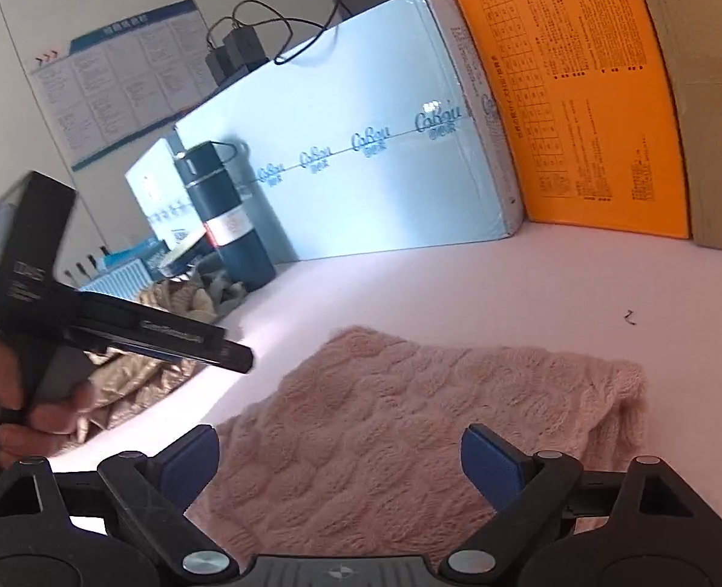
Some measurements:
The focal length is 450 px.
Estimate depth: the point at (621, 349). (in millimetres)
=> about 262 mm
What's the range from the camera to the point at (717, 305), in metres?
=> about 0.251 m
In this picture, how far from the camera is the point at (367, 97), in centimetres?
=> about 46.6 cm
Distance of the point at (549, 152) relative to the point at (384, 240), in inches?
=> about 9.2 in
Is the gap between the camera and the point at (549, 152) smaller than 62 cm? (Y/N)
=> Y
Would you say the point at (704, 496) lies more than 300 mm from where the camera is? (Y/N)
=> N
